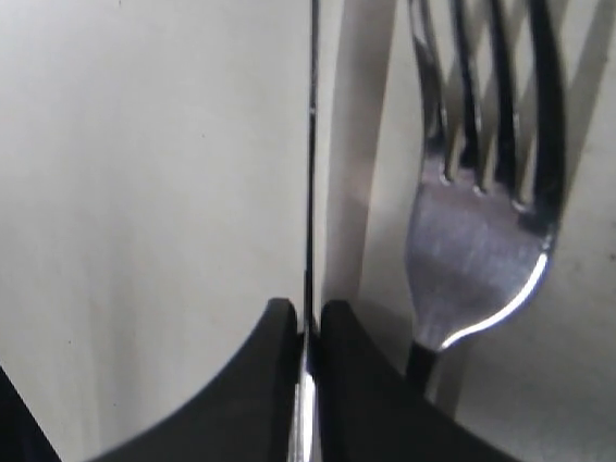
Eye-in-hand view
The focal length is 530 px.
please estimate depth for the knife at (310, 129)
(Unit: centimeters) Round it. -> The camera is 12 cm from the knife at (310, 129).
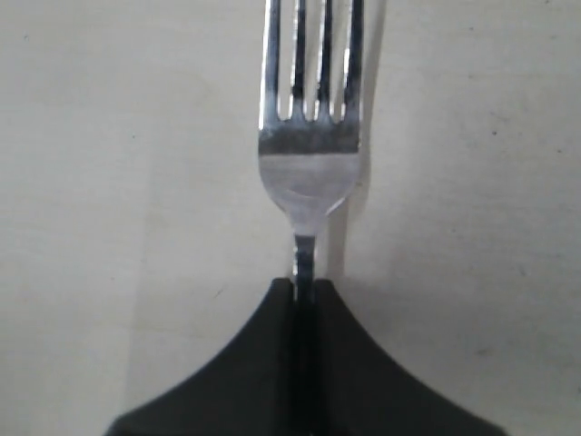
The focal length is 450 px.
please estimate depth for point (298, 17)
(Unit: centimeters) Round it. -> The camera is 13 cm from point (298, 17).
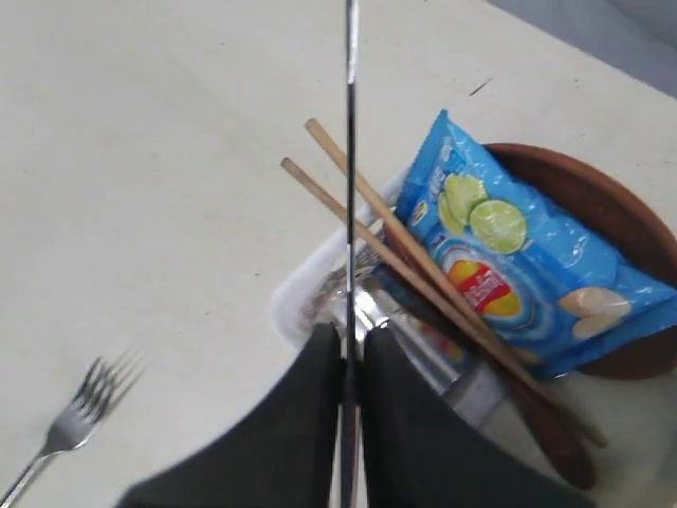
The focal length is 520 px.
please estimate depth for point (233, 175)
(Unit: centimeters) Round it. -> The camera is 39 cm from point (233, 175).
